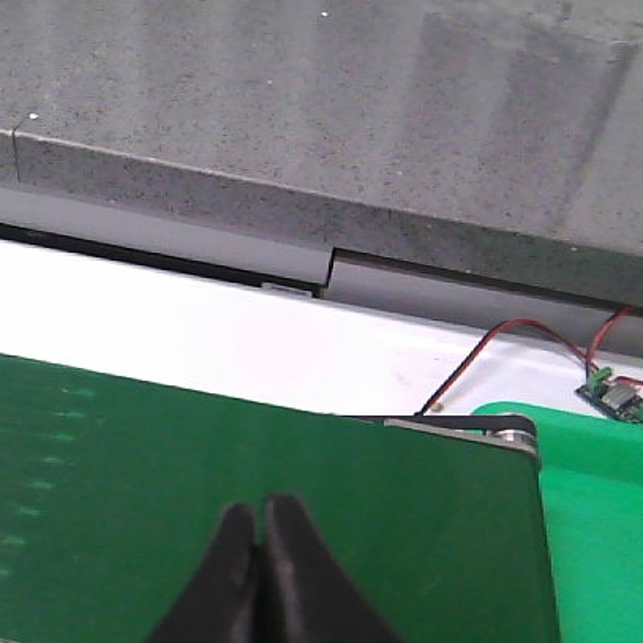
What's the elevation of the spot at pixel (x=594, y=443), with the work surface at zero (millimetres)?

25 mm

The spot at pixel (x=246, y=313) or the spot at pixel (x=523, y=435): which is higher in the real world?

The spot at pixel (x=523, y=435)

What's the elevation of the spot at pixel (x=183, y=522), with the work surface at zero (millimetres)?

68 mm

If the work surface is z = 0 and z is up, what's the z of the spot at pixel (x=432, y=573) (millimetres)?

68 mm

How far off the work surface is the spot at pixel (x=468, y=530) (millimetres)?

68 mm

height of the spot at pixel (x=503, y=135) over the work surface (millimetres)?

91 mm

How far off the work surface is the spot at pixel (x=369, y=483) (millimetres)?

69 mm

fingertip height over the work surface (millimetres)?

249 mm

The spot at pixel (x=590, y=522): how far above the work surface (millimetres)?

0 mm

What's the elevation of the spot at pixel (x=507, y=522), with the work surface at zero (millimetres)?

69 mm

